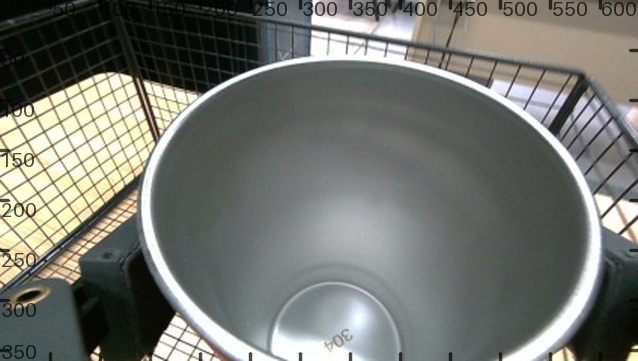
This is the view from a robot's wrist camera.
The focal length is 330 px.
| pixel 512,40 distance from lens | 1.27 m |
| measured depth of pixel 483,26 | 1.27 m |
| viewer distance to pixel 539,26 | 1.21 m |
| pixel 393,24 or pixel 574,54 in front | pixel 574,54 |
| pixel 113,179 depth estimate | 0.33 m |
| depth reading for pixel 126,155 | 0.36 m |
